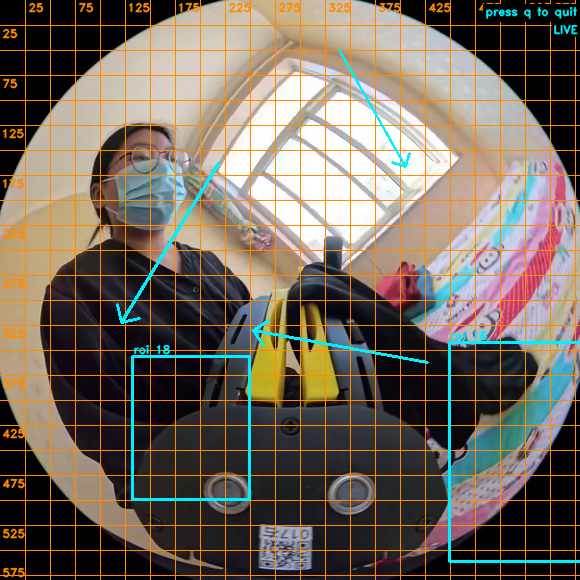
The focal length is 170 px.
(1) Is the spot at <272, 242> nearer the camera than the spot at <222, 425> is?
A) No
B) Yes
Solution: A
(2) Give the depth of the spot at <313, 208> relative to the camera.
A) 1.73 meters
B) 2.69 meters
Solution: A
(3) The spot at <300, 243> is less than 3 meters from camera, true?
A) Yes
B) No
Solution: A
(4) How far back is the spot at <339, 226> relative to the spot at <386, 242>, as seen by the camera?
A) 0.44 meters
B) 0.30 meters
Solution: B
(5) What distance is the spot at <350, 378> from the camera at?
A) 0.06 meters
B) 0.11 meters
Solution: A
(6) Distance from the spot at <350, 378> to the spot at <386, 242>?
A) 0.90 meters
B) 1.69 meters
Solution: B
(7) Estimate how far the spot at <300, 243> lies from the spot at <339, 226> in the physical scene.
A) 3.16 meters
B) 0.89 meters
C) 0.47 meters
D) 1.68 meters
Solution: C
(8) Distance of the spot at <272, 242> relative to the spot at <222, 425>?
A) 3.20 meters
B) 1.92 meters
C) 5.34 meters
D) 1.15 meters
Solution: B
